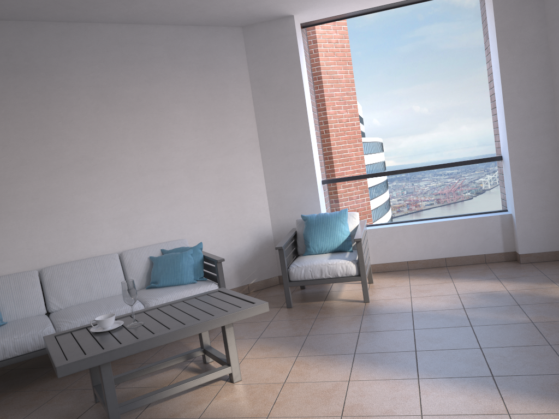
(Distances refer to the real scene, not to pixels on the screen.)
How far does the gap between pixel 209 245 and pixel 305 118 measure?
1712 mm

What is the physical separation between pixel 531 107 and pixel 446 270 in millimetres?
1821

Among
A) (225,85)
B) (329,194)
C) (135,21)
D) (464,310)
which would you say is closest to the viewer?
(464,310)

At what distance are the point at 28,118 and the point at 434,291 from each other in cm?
393

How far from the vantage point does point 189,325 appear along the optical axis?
9.34 ft

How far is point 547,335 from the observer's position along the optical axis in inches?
122

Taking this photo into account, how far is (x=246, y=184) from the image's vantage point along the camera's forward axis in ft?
17.5

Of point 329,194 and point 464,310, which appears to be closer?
point 464,310

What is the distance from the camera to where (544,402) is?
2.35m

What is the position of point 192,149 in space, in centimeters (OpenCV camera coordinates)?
(-90, -62, 502)

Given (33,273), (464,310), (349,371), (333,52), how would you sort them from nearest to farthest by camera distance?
(349,371) → (464,310) → (33,273) → (333,52)

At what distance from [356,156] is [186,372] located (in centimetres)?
557

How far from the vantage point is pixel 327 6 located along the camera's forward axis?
16.6 feet

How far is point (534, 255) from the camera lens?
192 inches

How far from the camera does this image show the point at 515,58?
471cm

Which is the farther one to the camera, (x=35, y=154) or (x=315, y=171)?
(x=315, y=171)

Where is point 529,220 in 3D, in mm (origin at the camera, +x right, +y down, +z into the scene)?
(2508, 112, 4850)

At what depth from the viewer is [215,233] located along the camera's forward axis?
5145 mm

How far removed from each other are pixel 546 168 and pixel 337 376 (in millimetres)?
3230

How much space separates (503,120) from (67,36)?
427 centimetres

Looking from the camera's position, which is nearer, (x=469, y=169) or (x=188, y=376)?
(x=188, y=376)

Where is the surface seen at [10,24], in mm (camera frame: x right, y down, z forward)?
(-2320, -1596, 4169)

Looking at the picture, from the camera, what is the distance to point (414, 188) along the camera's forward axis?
17.8 ft
